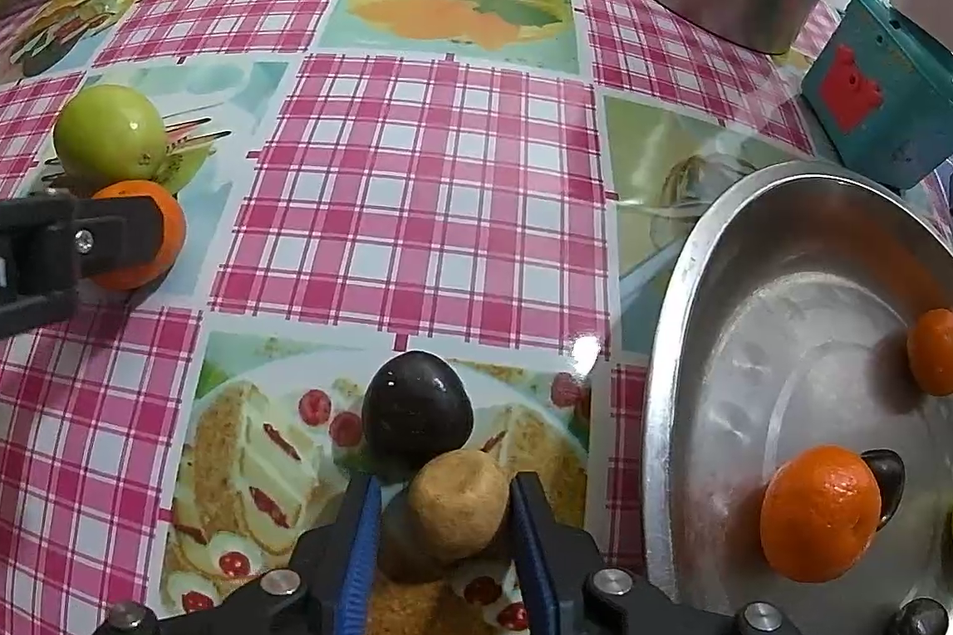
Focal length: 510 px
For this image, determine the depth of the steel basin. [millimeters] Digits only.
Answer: 158
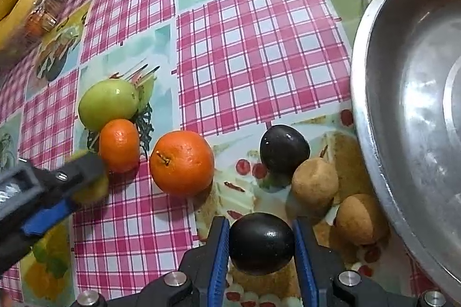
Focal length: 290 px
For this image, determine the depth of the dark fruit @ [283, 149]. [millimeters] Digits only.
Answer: 152
